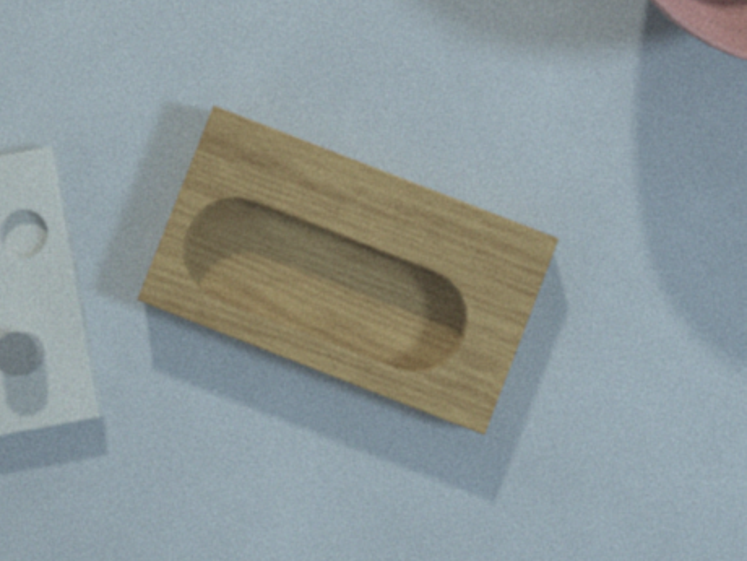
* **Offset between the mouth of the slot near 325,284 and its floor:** 1.2 centimetres
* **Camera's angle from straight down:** 3°
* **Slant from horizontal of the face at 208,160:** 0°
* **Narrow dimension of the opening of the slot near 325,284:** 3.7 centimetres
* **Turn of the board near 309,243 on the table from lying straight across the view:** 21°
